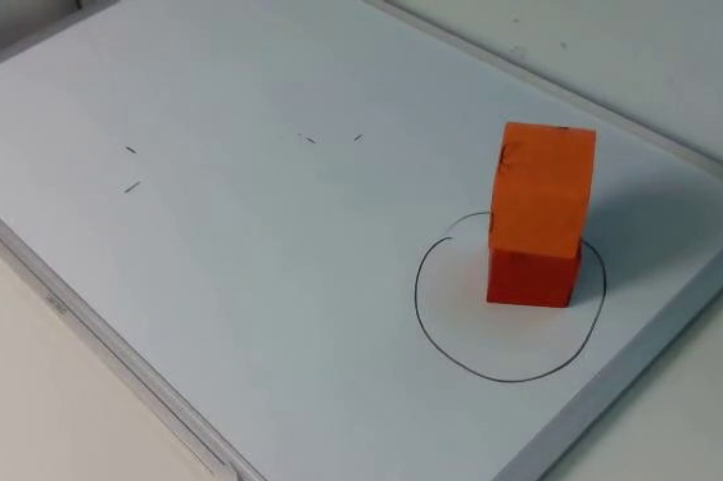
<question>If you covered the half of the photo that doesn't show the part of the whiteboard at pixel <239, 173>, which half would stay visible, right or left?</question>
<answer>left</answer>
<question>If you read the photo like a line of English text, does the hand-drawn black circle at pixel <564, 364> come after or before the middle?</question>
<answer>after</answer>
